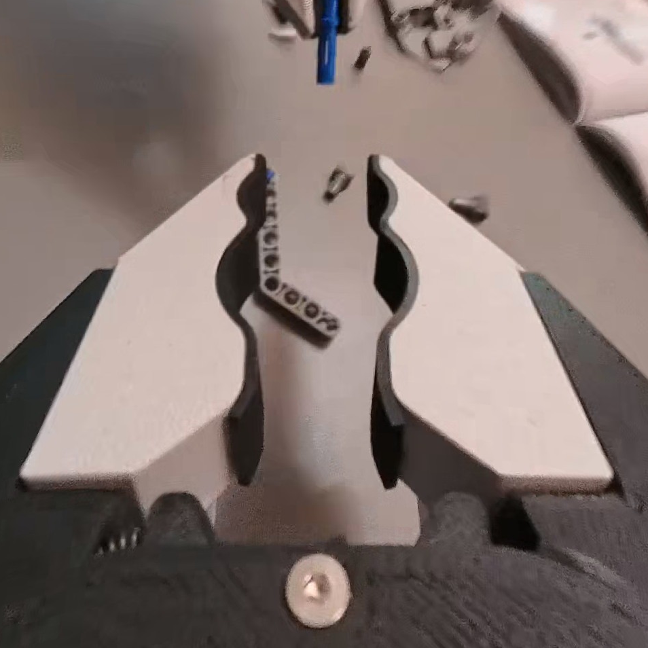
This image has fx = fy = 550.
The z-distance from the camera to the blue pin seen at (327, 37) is 128 mm.
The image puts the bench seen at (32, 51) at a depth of 198 mm.
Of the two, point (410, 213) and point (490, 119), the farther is point (490, 119).
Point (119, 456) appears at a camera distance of 69 mm.
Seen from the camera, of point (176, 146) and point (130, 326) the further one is point (176, 146).
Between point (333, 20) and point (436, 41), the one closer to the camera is point (333, 20).
